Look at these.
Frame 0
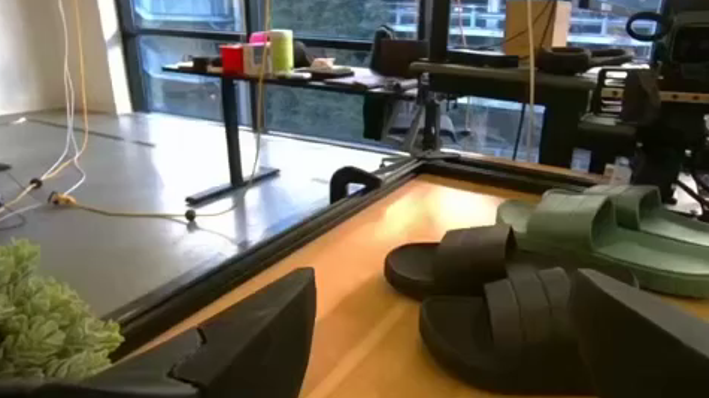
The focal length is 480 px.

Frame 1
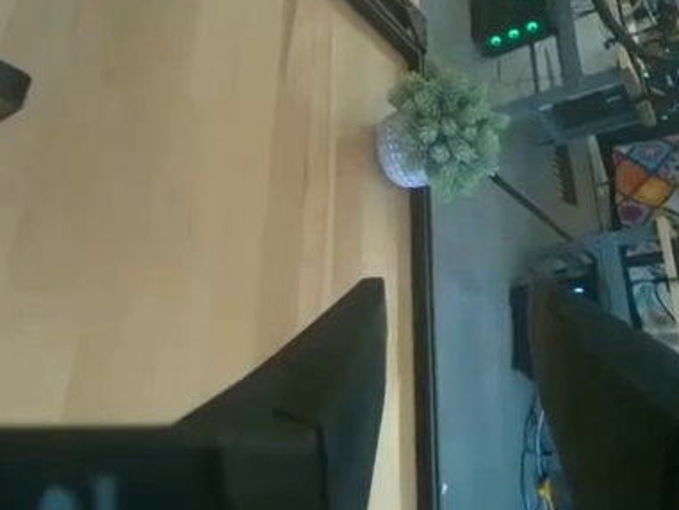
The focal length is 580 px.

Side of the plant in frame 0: left.
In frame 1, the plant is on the right.
